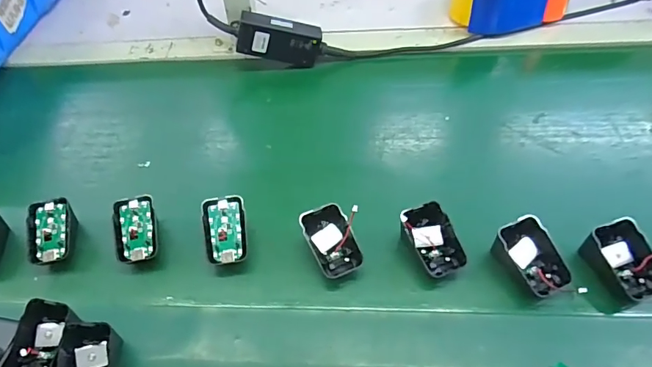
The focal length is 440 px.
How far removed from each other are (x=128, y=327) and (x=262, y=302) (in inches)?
5.00

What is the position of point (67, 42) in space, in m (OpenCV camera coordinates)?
(-0.432, -0.235, 0.698)

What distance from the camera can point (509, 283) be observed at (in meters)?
0.437

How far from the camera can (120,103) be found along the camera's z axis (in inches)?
23.95

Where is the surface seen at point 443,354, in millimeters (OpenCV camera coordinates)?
(99, 147, 378)

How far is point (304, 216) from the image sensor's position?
0.428m

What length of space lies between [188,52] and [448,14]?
1.353 feet

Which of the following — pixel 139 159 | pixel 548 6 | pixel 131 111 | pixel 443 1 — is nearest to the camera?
pixel 139 159

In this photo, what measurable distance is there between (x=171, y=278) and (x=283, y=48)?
356mm

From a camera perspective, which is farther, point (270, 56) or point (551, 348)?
point (270, 56)

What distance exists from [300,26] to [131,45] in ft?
0.957

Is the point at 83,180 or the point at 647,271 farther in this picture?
the point at 83,180

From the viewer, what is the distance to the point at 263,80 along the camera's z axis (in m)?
0.676

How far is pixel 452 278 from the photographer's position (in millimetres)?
438

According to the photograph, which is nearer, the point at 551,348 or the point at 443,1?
the point at 551,348

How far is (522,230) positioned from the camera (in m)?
0.427

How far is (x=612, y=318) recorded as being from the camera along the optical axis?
0.401 meters

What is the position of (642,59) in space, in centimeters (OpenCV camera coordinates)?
(47.6, -18.6, 72.2)

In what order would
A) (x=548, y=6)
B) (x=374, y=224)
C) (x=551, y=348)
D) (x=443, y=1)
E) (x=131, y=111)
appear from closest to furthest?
(x=551, y=348)
(x=374, y=224)
(x=131, y=111)
(x=548, y=6)
(x=443, y=1)

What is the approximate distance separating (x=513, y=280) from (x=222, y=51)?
50.9 cm

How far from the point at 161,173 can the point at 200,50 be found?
0.246 meters

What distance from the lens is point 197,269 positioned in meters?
0.442

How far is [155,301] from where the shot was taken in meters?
0.409
